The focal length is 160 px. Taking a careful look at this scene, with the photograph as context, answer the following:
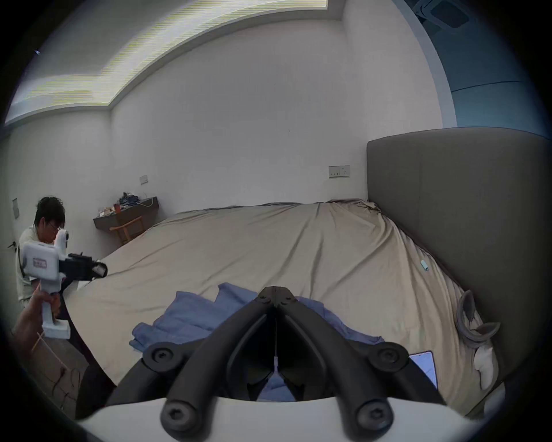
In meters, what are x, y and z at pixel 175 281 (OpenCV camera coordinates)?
(-0.409, 0.245, 0.555)

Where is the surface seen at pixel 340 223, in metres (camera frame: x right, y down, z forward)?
(0.376, 0.010, 0.907)

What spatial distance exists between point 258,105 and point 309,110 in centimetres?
42.1

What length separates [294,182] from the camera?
53.12 inches

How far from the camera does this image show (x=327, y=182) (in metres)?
1.303

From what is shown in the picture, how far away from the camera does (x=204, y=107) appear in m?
1.180

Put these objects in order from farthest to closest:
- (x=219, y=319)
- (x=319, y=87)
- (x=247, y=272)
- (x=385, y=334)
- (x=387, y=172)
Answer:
1. (x=319, y=87)
2. (x=387, y=172)
3. (x=247, y=272)
4. (x=219, y=319)
5. (x=385, y=334)

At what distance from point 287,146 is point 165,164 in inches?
51.45

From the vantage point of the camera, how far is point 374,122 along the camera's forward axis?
1.031 meters

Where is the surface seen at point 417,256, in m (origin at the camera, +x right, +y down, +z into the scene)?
(0.581, 0.143, 0.498)

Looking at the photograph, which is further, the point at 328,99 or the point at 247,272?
the point at 328,99

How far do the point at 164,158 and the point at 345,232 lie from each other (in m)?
1.844

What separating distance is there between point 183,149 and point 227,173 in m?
0.555

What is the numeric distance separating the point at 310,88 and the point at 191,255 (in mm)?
1462

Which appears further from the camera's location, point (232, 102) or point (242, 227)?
point (232, 102)

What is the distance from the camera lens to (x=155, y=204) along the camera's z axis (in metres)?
1.605

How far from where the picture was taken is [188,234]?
101.1 cm

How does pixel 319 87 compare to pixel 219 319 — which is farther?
pixel 319 87

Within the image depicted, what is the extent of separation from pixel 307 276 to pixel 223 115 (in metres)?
1.419

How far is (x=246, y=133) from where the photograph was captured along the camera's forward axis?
1244 millimetres

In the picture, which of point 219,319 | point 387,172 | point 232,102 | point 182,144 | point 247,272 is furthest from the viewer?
point 182,144

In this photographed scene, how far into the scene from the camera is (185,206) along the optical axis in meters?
1.596

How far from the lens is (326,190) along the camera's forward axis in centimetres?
133.1
